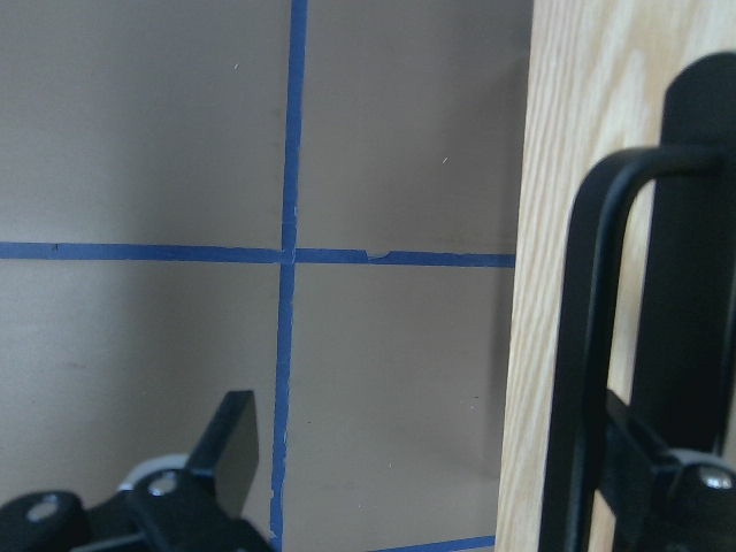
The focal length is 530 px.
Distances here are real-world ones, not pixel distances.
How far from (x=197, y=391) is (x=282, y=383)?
2.27 inches

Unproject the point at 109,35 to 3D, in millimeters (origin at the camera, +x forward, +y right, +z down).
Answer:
(322, -160, -146)

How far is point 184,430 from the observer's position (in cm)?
36.5

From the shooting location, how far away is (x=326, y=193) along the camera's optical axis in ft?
1.21

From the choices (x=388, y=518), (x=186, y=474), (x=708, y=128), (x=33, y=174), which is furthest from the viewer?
(x=388, y=518)

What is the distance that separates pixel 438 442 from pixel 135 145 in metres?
0.30

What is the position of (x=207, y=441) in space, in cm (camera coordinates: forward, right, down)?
(11.2, -3.5, 3.5)

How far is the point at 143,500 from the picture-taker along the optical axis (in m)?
0.09

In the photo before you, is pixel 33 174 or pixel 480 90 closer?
pixel 33 174

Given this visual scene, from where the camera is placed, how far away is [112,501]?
0.10m

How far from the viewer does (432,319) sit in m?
0.40

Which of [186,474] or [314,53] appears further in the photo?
[314,53]

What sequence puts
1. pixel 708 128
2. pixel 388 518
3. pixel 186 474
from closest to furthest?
pixel 186 474 → pixel 708 128 → pixel 388 518

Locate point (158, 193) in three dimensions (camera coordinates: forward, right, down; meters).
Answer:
(0.339, -0.137, -0.052)

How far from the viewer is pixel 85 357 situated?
1.127ft

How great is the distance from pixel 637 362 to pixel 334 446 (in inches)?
11.36

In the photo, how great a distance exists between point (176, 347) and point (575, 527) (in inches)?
11.71

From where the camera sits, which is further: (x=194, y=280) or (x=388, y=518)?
(x=388, y=518)

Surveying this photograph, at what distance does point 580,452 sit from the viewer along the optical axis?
11.4 centimetres

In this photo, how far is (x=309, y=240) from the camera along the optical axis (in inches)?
14.60

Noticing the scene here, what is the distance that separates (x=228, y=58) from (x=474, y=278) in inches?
9.11

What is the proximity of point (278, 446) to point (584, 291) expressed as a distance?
321 mm

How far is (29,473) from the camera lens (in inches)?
13.64
